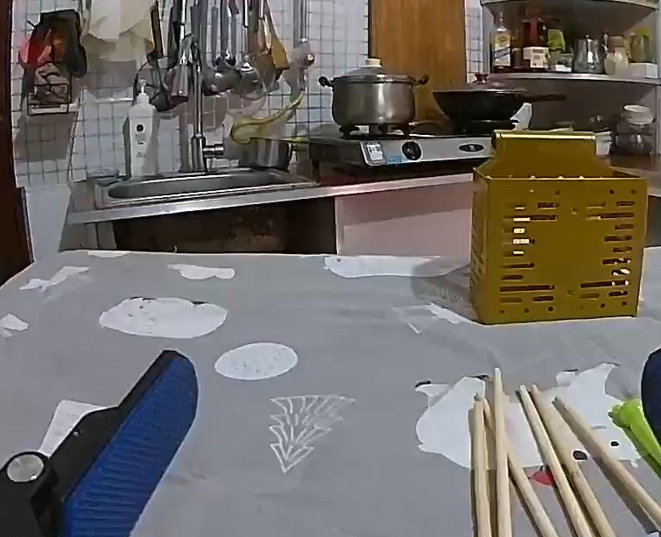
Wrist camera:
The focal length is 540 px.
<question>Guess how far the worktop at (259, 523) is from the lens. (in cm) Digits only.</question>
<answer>23.8</answer>
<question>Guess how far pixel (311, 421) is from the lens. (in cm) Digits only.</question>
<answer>32.4</answer>
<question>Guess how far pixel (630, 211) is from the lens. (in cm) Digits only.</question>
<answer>42.1</answer>
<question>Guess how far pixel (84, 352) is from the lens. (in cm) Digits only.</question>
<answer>40.3</answer>
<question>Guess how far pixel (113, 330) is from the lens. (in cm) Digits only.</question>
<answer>44.3</answer>
